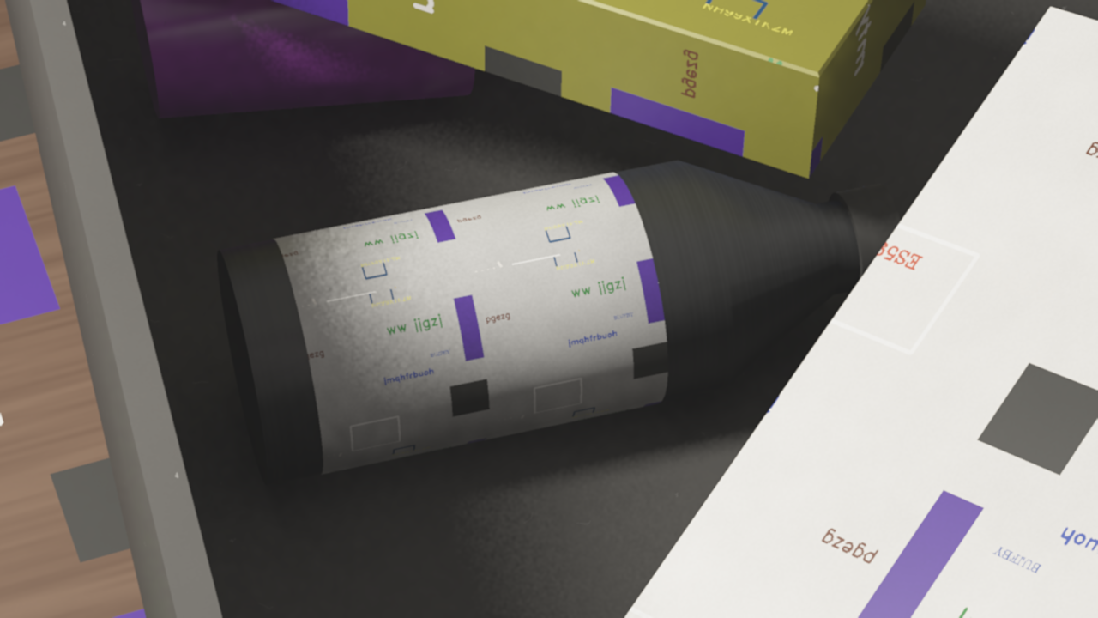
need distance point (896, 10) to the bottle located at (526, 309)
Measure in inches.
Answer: Around 5.5 inches
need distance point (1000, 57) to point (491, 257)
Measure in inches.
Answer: Around 9.1 inches
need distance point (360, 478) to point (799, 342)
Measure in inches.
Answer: Around 5.2 inches
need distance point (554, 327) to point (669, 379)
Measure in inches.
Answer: Around 1.5 inches
